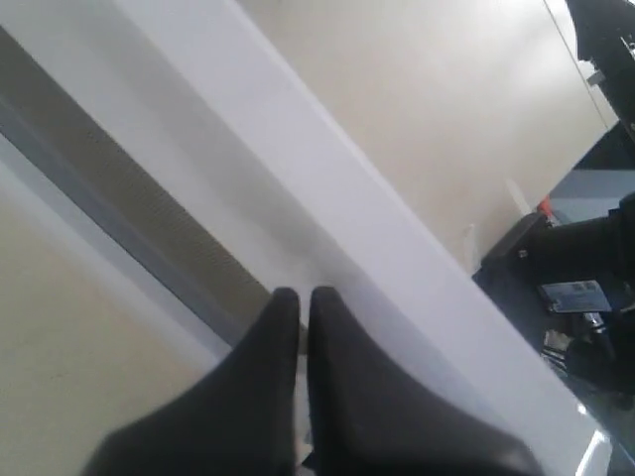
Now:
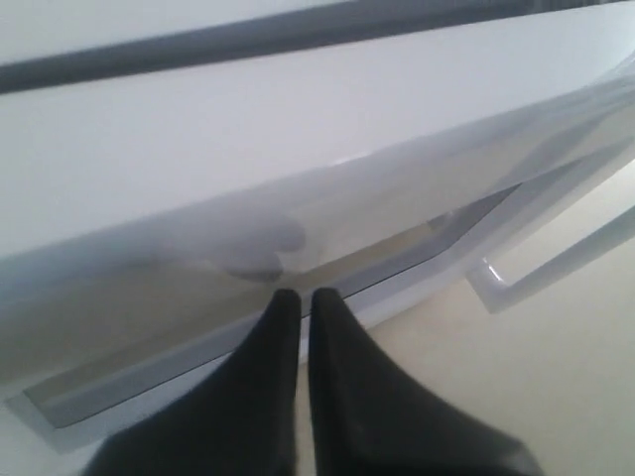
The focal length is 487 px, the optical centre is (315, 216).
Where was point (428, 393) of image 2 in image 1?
on the gripper
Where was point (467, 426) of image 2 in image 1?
on the gripper
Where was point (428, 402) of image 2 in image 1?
on the gripper
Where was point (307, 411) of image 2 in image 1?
on the gripper
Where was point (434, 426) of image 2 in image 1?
on the gripper
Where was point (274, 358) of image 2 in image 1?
on the gripper
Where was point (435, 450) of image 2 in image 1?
on the gripper
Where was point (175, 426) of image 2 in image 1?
on the gripper
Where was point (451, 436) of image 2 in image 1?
on the gripper
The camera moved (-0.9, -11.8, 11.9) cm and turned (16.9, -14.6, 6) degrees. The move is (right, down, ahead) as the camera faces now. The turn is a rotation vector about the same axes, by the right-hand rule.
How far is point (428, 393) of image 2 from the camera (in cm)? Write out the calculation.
Same point in image 1: it moves with the camera, so can't triangulate
Depth ~ 7.1 cm
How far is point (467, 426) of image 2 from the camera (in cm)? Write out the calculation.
Same point in image 1: it moves with the camera, so can't triangulate
Depth ~ 6.2 cm
